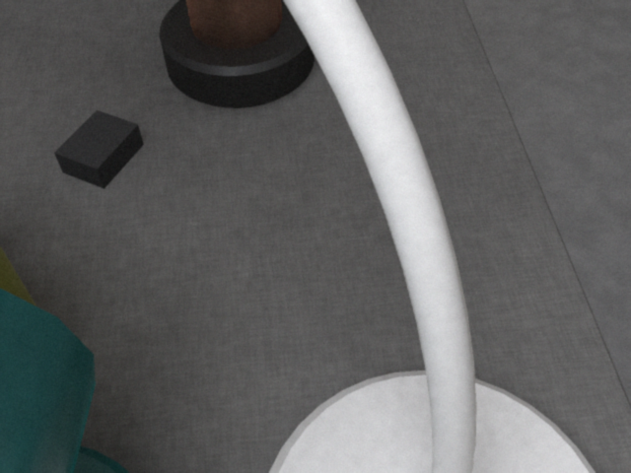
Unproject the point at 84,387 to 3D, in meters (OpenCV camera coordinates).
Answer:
(-0.068, 0.045, 0.207)

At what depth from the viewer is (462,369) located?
19.3 cm

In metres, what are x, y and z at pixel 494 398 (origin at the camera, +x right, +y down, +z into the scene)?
(0.083, 0.075, 0.325)

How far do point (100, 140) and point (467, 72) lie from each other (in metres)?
0.256

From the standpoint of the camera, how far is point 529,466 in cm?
30.5

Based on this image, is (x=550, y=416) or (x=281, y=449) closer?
(x=281, y=449)

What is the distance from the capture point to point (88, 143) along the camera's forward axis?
0.432 meters

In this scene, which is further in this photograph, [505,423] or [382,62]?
[505,423]

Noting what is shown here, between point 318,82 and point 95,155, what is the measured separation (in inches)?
6.42

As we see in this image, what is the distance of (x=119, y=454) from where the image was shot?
0.329m

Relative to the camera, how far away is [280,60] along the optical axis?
1.497 feet

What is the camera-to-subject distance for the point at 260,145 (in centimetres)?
45.5

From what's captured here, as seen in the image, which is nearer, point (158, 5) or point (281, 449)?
point (281, 449)

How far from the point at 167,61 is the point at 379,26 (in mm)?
165

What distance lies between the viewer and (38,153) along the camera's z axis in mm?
453

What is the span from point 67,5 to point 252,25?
0.633 feet

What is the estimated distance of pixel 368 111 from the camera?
0.511 feet

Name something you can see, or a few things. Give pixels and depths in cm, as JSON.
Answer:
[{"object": "block", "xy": [100, 149], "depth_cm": 42.9}]
